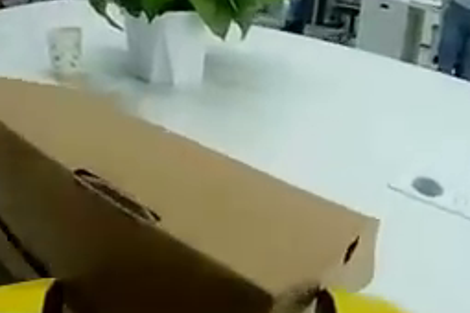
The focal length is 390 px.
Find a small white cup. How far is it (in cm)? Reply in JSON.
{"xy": [65, 43], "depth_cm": 68.2}
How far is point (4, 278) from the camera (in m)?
0.26
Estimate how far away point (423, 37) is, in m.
3.01
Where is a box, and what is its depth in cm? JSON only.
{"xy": [192, 256], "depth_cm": 8.8}
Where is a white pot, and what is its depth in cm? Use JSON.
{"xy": [166, 48], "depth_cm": 63.5}
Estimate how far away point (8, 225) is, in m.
0.15
